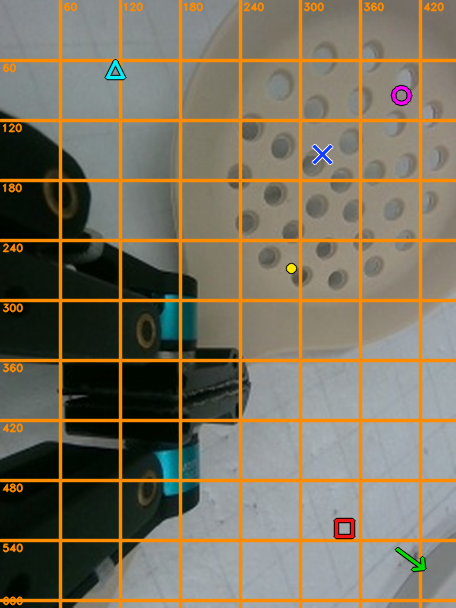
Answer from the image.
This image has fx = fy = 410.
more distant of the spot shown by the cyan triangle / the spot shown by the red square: the spot shown by the red square
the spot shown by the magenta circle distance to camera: 122 mm
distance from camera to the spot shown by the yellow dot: 121 mm
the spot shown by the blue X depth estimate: 114 mm
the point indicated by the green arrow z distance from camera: 162 mm
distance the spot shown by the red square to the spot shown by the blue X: 129 mm
